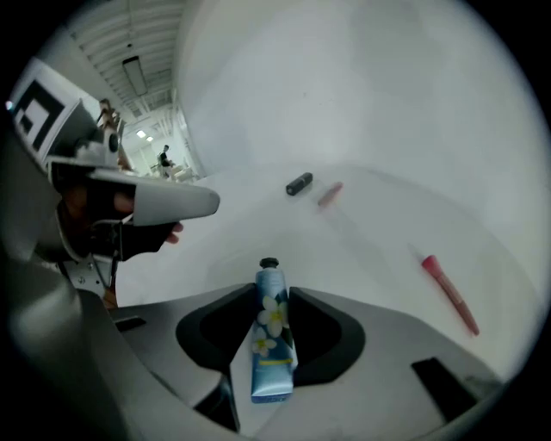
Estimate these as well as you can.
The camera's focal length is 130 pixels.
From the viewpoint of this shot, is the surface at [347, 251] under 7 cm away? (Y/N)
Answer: N
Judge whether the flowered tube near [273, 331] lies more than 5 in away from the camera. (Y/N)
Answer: N
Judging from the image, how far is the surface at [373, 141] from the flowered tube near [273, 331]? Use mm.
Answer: Around 409 mm, point to point.
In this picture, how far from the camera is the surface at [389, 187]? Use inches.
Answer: It's roughly 8.4 in from the lens.
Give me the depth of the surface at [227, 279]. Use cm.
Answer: Depth: 13.7 cm.
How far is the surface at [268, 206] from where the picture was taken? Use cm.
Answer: 23.4 cm, roughly.
